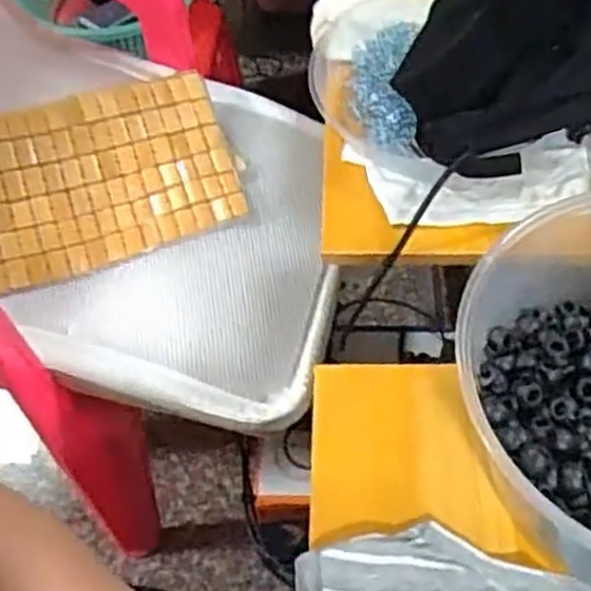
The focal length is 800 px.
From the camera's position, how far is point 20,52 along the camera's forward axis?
0.911m

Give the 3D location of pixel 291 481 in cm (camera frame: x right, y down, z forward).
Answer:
(-0.1, 18.3, 82.8)

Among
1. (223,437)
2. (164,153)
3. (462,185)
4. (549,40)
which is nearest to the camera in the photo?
(549,40)

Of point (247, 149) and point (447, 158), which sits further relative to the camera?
point (247, 149)

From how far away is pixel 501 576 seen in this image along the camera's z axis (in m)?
0.430

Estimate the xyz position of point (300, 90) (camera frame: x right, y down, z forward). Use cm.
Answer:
(1.0, -39.6, 152.0)

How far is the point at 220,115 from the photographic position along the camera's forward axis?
3.059 feet

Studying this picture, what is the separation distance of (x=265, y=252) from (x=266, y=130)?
19.4 cm

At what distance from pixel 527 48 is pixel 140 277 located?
436 mm

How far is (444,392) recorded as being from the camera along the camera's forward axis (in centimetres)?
50.1

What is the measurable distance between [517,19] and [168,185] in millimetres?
420

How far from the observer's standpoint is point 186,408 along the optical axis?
0.739m

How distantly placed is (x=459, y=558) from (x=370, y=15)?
1.698 ft

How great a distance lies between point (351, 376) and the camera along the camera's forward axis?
1.674 feet

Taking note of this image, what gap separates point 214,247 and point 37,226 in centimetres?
17.8

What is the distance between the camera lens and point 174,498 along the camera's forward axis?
105.1 cm

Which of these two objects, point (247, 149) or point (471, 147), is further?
point (247, 149)

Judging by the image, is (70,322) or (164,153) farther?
(164,153)

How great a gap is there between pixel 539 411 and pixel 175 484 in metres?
0.705

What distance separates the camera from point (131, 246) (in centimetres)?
83.8

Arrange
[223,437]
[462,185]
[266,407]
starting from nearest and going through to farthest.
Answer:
[462,185] → [266,407] → [223,437]

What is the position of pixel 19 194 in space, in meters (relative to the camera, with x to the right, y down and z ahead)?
(-0.275, -0.104, 0.836)

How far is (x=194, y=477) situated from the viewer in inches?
41.80
